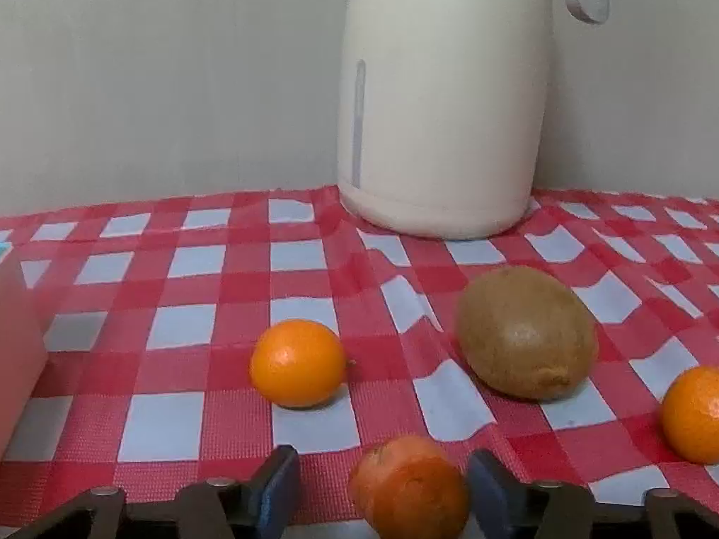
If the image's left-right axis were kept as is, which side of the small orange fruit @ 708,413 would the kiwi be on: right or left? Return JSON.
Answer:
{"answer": "left"}
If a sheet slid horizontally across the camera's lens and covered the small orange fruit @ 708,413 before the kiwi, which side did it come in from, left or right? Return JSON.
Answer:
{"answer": "right"}
